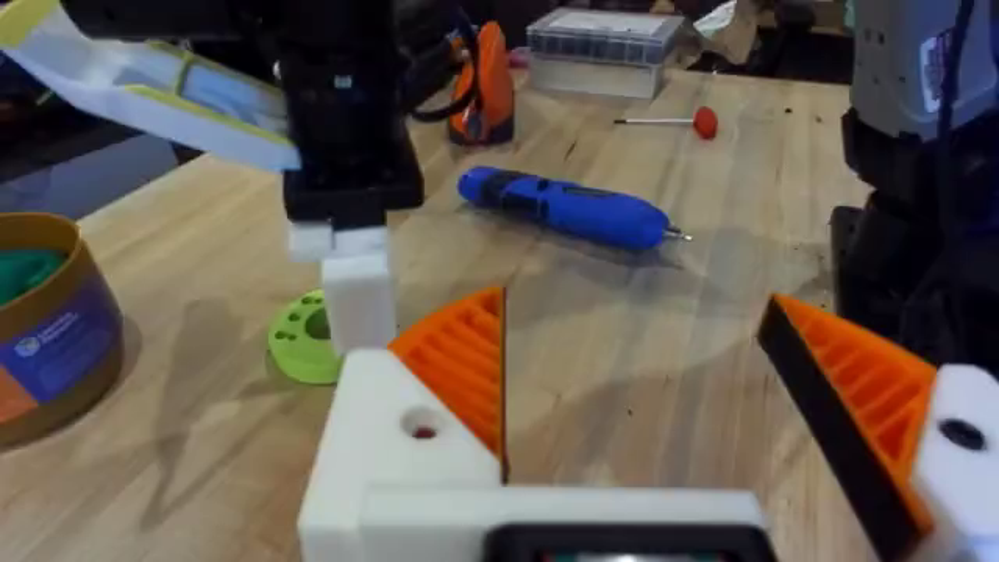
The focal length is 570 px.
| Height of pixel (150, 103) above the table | 206 mm |
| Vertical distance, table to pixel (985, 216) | 104 mm |
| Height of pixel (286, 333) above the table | 19 mm |
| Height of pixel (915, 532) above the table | 187 mm |
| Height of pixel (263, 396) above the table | 0 mm |
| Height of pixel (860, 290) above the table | 18 mm |
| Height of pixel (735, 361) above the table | 0 mm |
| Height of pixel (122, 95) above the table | 211 mm |
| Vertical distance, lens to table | 288 mm |
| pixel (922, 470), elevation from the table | 197 mm |
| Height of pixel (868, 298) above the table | 18 mm |
